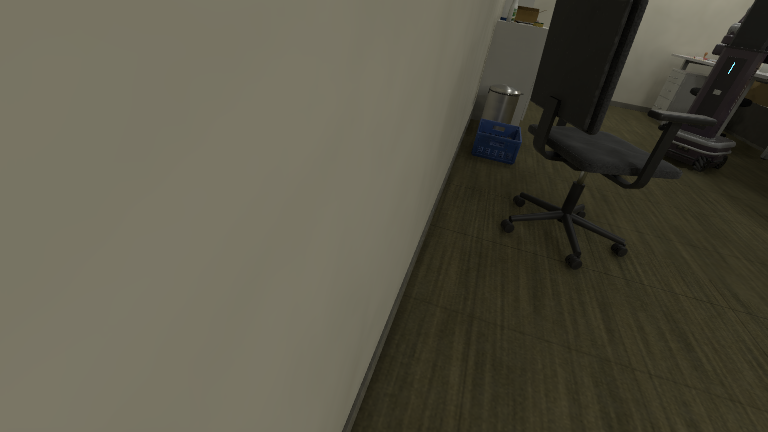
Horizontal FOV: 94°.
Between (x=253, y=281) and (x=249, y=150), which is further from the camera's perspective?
(x=253, y=281)

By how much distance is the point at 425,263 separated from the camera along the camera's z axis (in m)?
1.41

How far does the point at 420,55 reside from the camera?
0.49m

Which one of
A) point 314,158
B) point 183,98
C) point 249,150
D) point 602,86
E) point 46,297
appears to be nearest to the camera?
point 46,297

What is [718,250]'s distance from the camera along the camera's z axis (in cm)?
184.6

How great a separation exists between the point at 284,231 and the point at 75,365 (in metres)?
0.13

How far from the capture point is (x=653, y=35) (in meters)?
4.58

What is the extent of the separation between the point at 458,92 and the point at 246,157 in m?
1.25

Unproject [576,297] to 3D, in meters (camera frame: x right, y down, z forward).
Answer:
(0.727, 0.308, 1.365)

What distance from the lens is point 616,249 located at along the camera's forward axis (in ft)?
5.42

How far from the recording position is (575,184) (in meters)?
1.62

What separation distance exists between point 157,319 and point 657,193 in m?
2.97

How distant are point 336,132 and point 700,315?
1719mm

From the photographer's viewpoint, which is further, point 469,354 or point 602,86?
point 602,86

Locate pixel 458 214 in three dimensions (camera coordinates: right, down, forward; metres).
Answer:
(0.368, -0.007, 1.783)

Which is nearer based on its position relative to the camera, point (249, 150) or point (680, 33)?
point (249, 150)

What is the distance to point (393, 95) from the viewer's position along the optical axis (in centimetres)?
41.3

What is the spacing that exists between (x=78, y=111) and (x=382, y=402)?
95.3 cm

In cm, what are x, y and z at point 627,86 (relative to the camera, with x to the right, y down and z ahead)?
(330.9, -176.0, 490.7)

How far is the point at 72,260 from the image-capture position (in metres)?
0.10

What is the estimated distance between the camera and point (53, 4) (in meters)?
0.08

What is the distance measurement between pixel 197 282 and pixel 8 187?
86 millimetres

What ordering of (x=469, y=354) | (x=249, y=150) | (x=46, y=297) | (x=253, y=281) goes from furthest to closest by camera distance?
(x=469, y=354) → (x=253, y=281) → (x=249, y=150) → (x=46, y=297)
